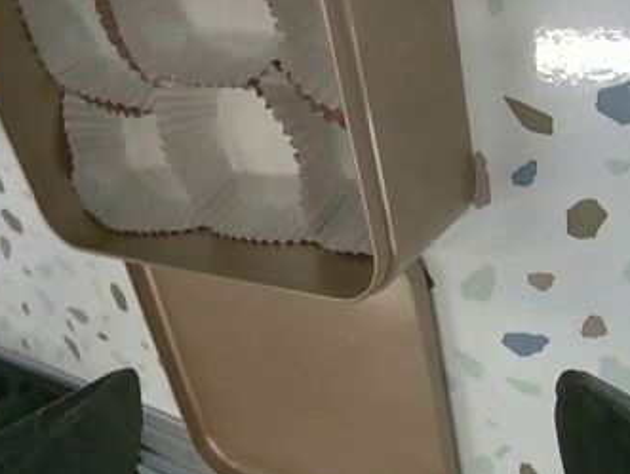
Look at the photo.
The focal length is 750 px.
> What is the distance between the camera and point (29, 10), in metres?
roughly 0.32 metres
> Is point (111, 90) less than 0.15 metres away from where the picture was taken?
no
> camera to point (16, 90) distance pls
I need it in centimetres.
roughly 32 centimetres
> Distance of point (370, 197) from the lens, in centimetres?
roughly 21 centimetres
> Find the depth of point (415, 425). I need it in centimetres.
roughly 34 centimetres
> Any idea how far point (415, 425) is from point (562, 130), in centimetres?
roughly 16 centimetres
